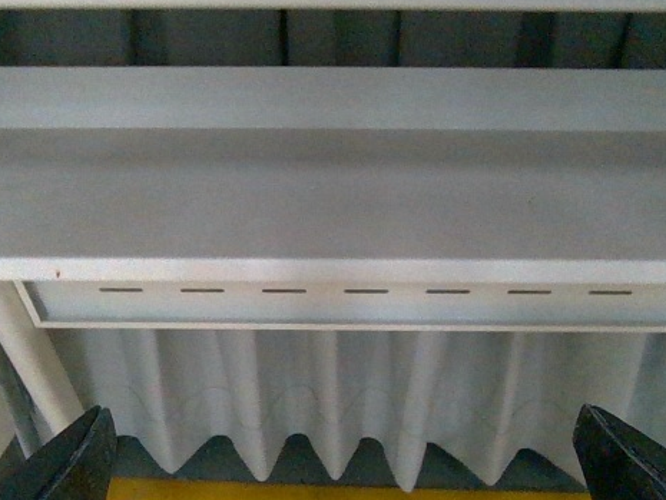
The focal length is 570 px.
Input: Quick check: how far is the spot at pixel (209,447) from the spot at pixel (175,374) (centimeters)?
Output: 15.0 cm
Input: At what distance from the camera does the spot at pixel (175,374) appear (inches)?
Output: 29.2 in
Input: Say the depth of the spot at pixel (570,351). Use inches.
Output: 31.7 in
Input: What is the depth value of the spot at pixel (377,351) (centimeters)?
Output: 76.9 cm
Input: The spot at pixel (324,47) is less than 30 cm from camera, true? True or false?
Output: false
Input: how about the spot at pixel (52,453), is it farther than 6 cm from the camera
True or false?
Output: true
